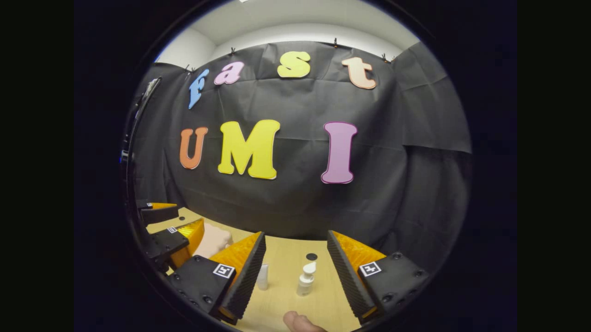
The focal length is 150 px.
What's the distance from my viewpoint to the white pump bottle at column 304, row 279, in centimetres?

34.4cm.

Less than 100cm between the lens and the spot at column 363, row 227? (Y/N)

Y.

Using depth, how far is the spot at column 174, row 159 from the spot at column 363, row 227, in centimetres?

139.3cm.

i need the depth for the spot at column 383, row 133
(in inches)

25.8in.

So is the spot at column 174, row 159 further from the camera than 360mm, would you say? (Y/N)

Y.

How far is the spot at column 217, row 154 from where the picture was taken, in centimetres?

78.9cm.

